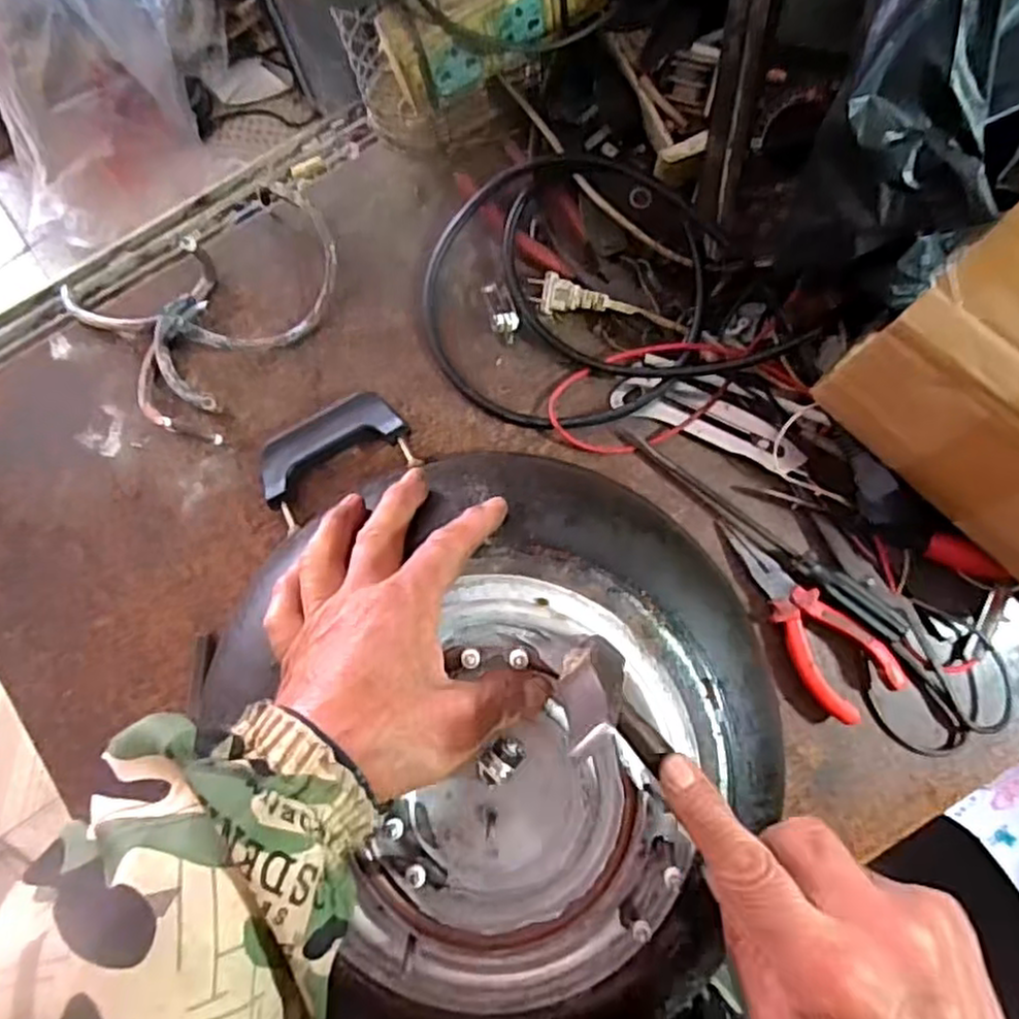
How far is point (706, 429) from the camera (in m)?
0.491
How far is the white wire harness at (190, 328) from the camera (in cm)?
49.3
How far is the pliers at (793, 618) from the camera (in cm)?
47.6
